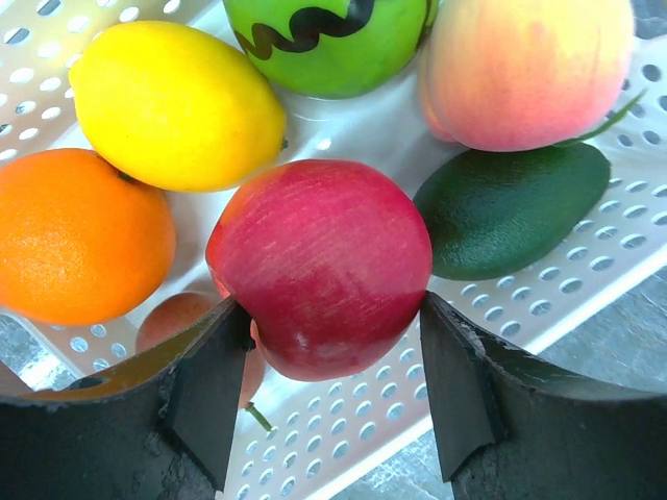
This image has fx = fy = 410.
Operator: Determine whether pixel 562,267 is positioned at a distance of less than 40 cm from the camera.
1. No 2. Yes
Robot: 2. Yes
Operator: Estimate the distance between the camera and pixel 1,192.
1. 14.7 cm 2. 22.8 cm
Robot: 1. 14.7 cm
Operator: Could you work out the distance between pixel 644,288 and pixel 426,200?
1. 6.2 cm 2. 15.9 cm 3. 9.9 cm 4. 25.5 cm
Robot: 2. 15.9 cm
Operator: Please report the distance between the lens and pixel 152,250.
1. 8.0 cm 2. 3.7 cm 3. 17.5 cm
Robot: 3. 17.5 cm
Operator: What's the camera's distance to pixel 644,288?
1. 23.9 cm 2. 11.3 cm 3. 5.4 cm
Robot: 1. 23.9 cm
Operator: Pixel 426,68 is how far from the camera?
1. 32.4 cm 2. 7.8 cm 3. 15.9 cm 4. 65.9 cm
Robot: 3. 15.9 cm
